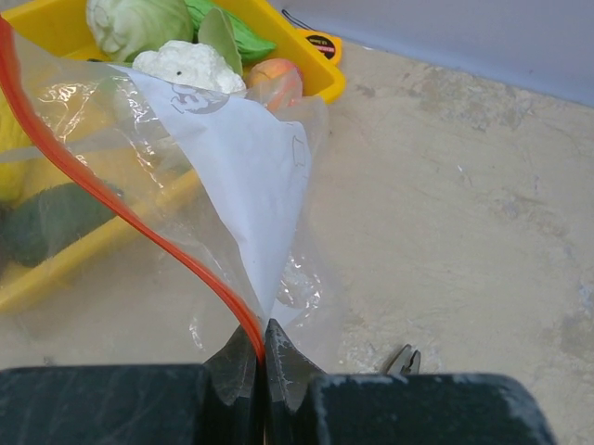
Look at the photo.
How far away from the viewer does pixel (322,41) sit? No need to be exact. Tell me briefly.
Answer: 0.46 metres or so.
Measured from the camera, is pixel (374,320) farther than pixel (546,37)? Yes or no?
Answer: no
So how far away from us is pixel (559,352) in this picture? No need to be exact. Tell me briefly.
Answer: Estimated at 0.39 metres.
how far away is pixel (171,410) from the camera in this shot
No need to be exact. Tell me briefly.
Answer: Depth: 0.03 metres.
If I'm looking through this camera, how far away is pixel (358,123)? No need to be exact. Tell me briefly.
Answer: It's roughly 0.45 metres from the lens.
